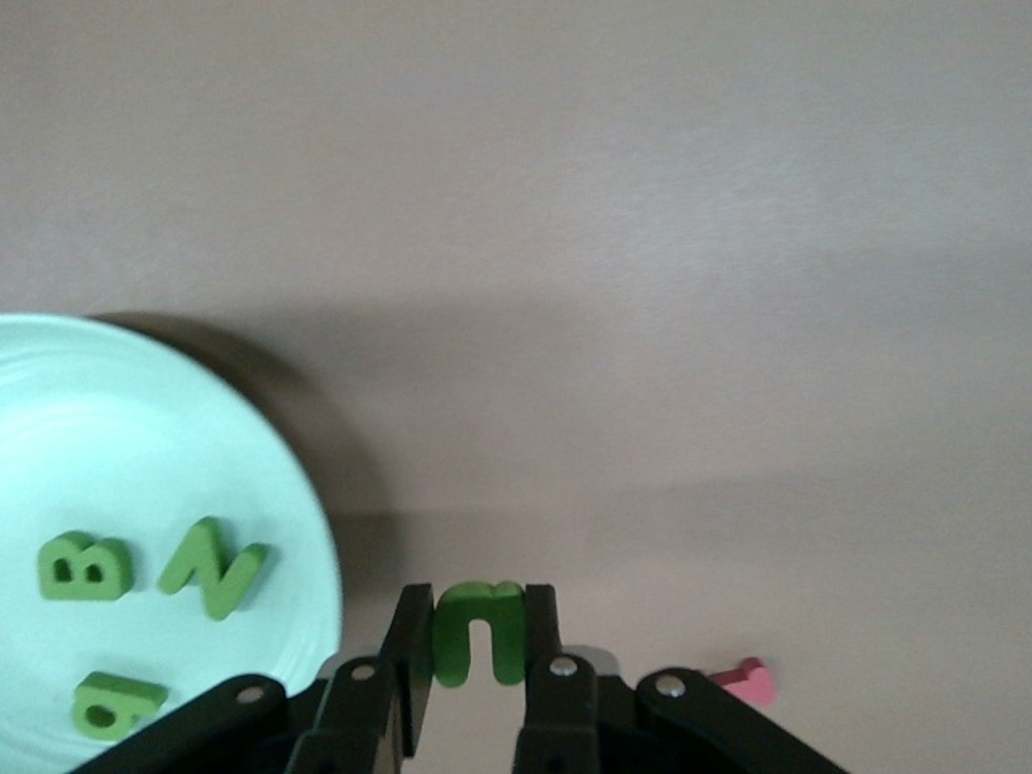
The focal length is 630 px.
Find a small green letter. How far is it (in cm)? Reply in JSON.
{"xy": [76, 568], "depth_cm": 23.3}
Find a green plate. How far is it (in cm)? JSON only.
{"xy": [126, 444], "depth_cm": 23.4}
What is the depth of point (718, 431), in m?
0.238
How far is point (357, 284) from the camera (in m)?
0.228
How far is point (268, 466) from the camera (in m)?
0.228
